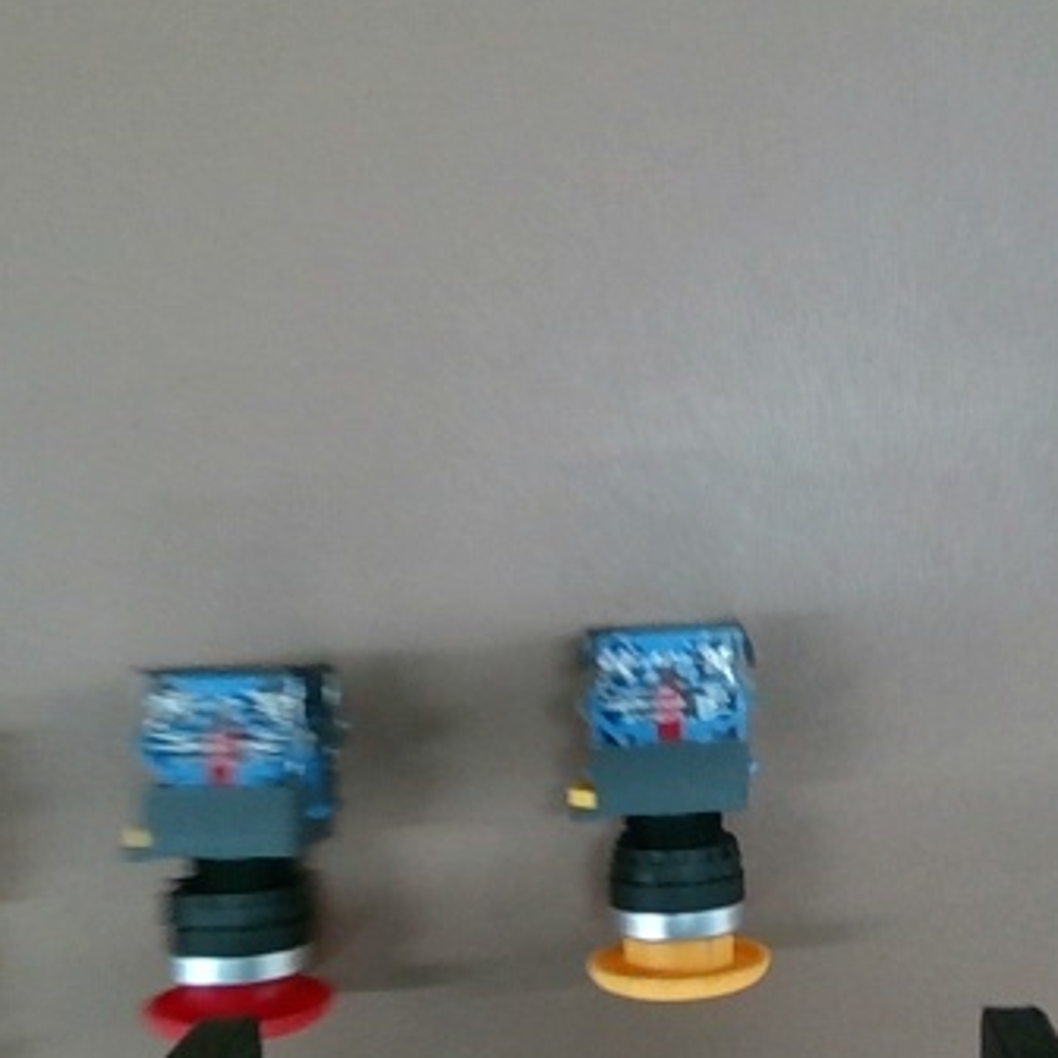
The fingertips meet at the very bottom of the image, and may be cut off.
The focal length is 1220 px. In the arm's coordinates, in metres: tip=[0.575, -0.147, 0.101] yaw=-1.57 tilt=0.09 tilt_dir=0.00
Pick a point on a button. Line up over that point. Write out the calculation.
Button: pixel (672, 810)
Spot straight below the gripper: (650, 852)
Gap right in the image ≈ 0.005 m
Gap up in the image ≈ 0.010 m
Image right, in the arm's axes = (cos(yaw), sin(yaw)) = (cos(-1.57), sin(-1.57)) = (0.001, -1.000)
Image up, in the arm's axes = (-sin(yaw), cos(yaw)) = (1.000, 0.001)
Move = gap right * image right + gap up * image up = 0.005 * (0.001, -1.000) + 0.010 * (1.000, 0.001) = (0.010, -0.005) m
Target = tip + move = (0.575, -0.147) + (0.010, -0.005) = (0.585, -0.152) m
Length of the move = sqrt(0.010^2 + (-0.005)^2) = 0.011 m
Lined up before moving (within 0.02 m)? 0.011 < 0.02, so yes
